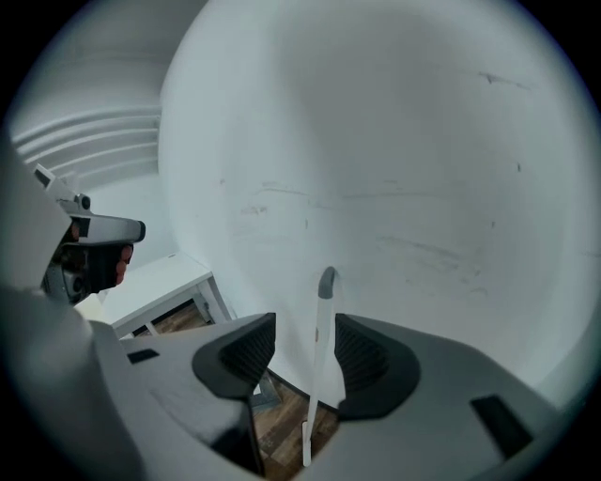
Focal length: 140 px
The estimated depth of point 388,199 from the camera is 0.137 m.
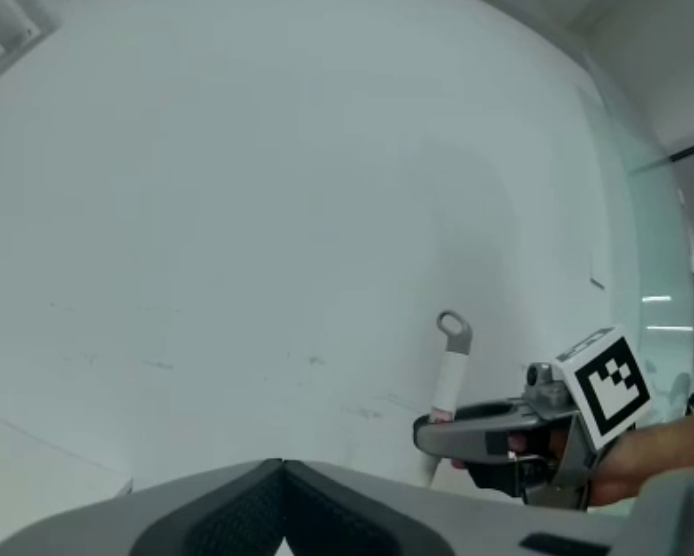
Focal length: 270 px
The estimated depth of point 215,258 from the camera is 0.448 m.
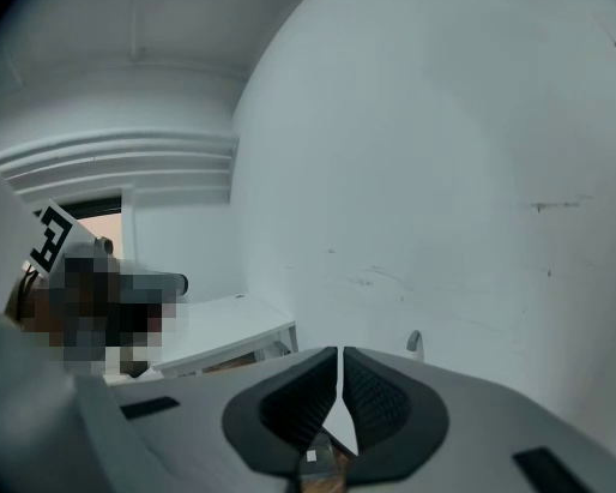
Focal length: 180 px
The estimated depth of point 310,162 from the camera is 0.584 m.
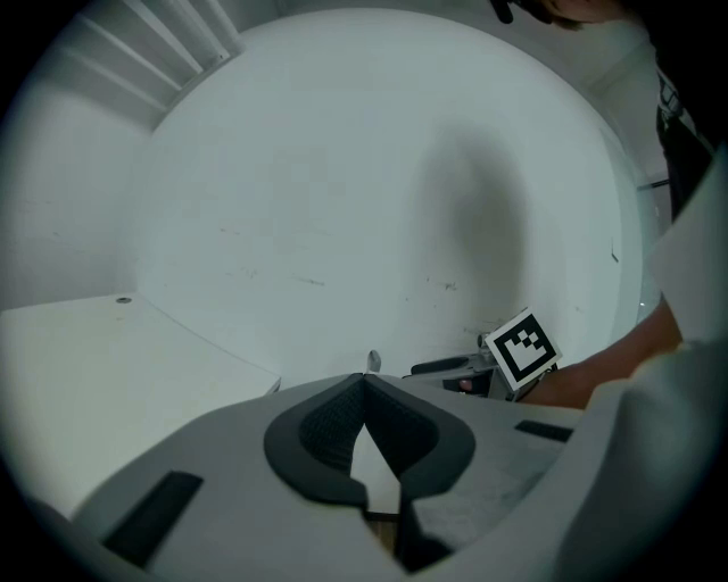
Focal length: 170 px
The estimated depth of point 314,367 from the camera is 0.368 m.
